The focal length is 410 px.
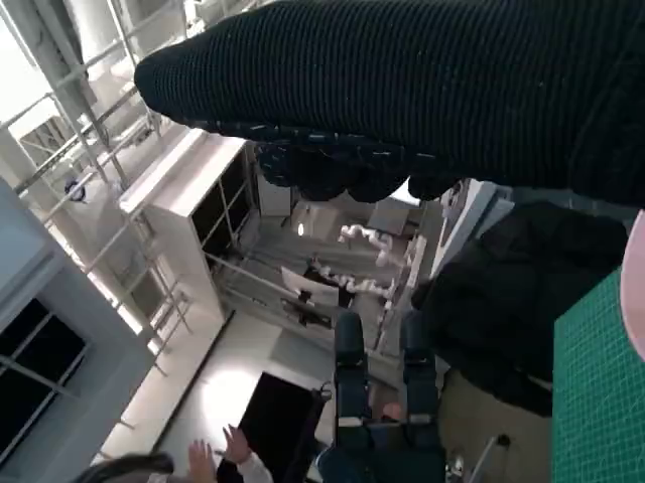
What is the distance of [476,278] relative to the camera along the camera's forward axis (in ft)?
3.826

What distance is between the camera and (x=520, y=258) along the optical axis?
3.773 ft

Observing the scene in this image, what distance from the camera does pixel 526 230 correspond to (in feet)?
3.920

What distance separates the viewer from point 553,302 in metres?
1.081

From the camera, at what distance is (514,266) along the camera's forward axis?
44.98 inches

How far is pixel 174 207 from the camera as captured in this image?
119.79 inches

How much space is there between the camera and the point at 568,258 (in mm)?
1149

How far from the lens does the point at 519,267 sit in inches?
44.76

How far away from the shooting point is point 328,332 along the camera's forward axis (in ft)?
13.520
